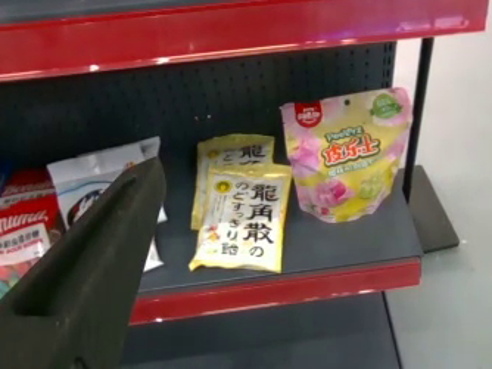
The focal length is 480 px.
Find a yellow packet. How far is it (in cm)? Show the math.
Position in the image: (242, 230)
Edge pixels: (205, 213), (283, 222)
Size in the image = sqrt((283 - 205)^2 + (222 - 213)^2) = 79 px
Physical size ≈ 11.9 cm
Depth = focal length * physical size / size in the image = 480 * 11.9 / 79 = 72.3 cm
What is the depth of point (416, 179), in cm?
141.9
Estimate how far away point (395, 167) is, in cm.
72.4
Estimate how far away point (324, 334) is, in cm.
106.1
